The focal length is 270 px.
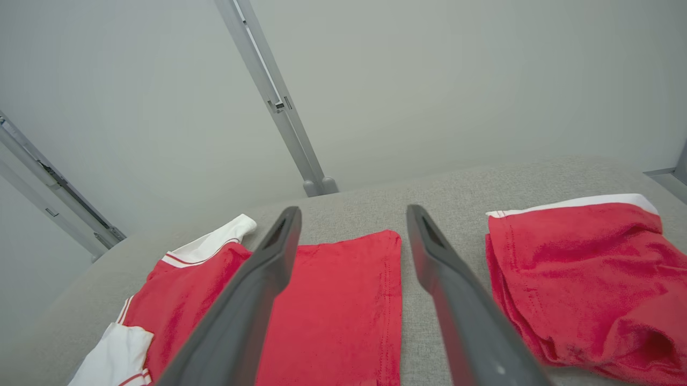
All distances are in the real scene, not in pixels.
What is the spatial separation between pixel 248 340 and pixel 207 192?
3.361ft

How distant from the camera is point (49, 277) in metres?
0.82

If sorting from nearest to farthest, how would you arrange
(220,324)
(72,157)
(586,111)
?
(220,324) < (586,111) < (72,157)

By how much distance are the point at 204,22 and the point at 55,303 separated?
2.320 feet

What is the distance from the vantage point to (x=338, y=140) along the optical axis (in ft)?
2.49

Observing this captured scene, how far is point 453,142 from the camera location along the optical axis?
0.70 m

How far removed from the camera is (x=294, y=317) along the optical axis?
29.5 centimetres

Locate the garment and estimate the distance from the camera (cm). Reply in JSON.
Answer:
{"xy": [332, 305], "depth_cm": 29.2}

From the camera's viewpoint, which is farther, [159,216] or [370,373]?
[159,216]

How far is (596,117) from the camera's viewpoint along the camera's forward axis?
600 mm

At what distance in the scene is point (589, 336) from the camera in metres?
0.17

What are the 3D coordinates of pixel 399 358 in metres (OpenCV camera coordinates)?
(0.049, 0.146, 0.226)

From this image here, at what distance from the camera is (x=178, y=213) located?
1.07 meters

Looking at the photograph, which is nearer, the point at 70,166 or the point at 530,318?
the point at 530,318

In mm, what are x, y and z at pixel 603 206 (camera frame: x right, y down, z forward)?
(233, 14, 227)

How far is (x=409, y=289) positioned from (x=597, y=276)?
0.16 meters

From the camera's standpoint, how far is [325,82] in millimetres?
670

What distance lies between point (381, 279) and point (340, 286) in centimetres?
4.9
